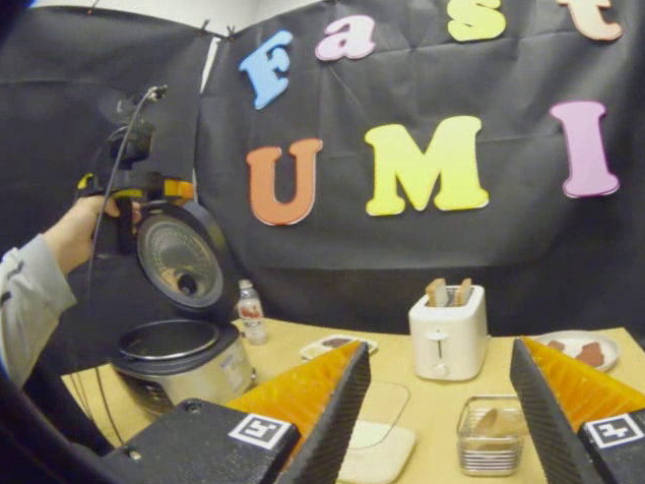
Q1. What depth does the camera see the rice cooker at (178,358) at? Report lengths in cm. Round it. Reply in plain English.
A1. The camera is 42 cm from the rice cooker at (178,358).

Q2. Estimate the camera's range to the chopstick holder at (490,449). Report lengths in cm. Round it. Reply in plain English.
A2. Estimated at 24 cm.

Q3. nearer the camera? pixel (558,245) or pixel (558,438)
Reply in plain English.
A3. Pixel (558,438) sits closer.

